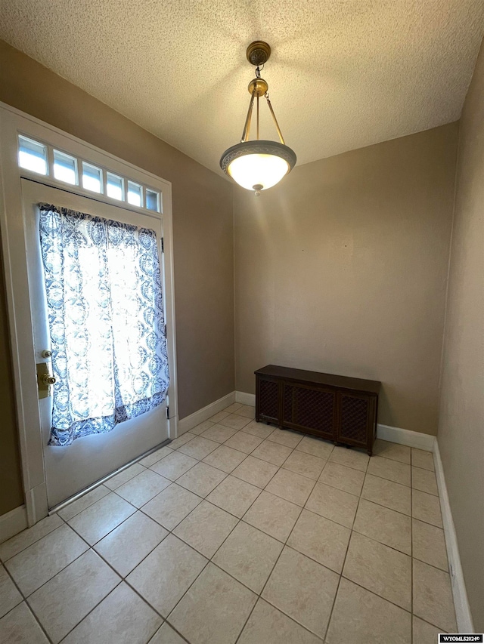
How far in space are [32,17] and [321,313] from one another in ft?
9.67

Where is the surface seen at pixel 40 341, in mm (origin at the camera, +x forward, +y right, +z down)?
(1663, -1333, 130)

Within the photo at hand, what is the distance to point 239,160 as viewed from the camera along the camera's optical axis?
1.37m

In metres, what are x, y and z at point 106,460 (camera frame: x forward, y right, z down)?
(2.07, -1.12, 1.14)

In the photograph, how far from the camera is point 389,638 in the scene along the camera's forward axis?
3.53ft

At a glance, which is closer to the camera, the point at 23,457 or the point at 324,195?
the point at 23,457

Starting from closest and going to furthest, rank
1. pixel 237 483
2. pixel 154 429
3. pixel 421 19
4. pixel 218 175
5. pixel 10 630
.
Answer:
pixel 10 630, pixel 421 19, pixel 237 483, pixel 154 429, pixel 218 175

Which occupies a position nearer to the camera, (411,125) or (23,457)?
(23,457)

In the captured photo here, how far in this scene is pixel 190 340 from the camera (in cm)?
280

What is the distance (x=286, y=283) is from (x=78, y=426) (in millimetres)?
2438

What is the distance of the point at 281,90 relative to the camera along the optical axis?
5.93 ft

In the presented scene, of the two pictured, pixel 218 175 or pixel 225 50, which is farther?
pixel 218 175

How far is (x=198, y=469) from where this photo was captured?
216 centimetres

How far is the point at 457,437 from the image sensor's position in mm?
1500

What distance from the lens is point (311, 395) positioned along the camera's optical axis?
259 centimetres

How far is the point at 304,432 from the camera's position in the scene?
2697mm

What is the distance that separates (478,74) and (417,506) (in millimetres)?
2799

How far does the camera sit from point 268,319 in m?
3.22

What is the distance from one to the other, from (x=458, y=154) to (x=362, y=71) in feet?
3.69

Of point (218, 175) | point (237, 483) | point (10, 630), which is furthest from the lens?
point (218, 175)

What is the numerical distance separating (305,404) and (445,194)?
232 centimetres

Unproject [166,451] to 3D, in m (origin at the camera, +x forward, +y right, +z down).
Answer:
(2.42, -0.72, 1.25)

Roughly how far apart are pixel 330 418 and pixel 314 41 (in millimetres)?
2843
